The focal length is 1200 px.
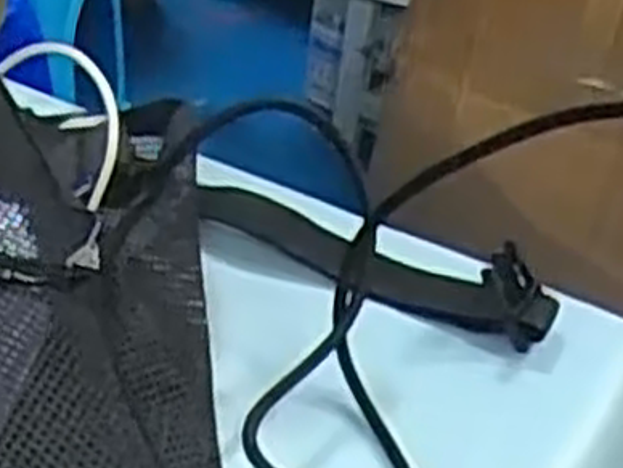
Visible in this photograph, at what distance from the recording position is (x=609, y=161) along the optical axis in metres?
1.125

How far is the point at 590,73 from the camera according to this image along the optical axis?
45.46 inches

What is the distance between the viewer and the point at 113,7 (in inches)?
61.58

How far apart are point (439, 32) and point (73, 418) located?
82.8cm

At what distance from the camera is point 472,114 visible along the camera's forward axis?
1.193m

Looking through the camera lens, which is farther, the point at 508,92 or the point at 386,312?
the point at 508,92

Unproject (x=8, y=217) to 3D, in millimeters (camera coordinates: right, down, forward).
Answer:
(-119, -6, 467)

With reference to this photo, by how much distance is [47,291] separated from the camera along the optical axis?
0.434 m

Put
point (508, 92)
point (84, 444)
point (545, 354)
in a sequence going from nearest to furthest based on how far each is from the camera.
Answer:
point (84, 444), point (545, 354), point (508, 92)

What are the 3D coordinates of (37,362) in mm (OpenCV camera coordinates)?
(-96, 45, 412)

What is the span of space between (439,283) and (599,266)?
2.158 feet

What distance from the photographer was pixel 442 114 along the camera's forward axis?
1197 millimetres

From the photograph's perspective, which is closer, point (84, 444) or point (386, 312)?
point (84, 444)

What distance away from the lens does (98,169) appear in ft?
1.700

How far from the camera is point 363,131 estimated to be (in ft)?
6.191

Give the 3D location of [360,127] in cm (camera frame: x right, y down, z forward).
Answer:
(7.3, -16.0, 186.4)

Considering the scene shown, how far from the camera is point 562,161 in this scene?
114.0cm

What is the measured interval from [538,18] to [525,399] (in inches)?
27.33

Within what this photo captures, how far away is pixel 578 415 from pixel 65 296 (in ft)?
0.741

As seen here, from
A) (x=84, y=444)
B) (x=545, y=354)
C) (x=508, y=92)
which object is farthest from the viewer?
(x=508, y=92)

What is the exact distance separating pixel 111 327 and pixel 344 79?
1.391 m

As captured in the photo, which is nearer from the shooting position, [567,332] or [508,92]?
[567,332]

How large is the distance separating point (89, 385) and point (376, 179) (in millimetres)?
830
